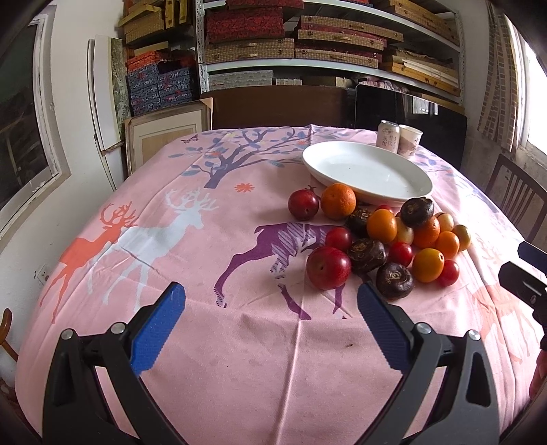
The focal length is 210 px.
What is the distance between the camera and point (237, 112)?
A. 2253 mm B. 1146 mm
B
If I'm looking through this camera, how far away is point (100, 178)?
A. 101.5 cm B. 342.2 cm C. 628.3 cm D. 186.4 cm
A
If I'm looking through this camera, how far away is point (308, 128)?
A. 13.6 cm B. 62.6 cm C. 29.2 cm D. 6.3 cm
B
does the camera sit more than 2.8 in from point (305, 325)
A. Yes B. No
A
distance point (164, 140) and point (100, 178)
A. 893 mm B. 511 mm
B
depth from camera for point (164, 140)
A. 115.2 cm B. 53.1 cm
A
